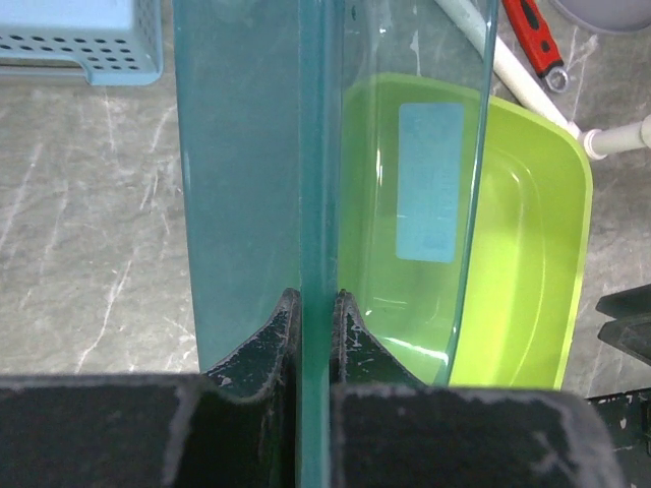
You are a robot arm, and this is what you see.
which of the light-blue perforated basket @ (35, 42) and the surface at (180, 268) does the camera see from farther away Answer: The surface at (180, 268)
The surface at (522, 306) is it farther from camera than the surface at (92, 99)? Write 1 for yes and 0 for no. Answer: 1
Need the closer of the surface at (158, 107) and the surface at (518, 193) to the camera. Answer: The surface at (158, 107)
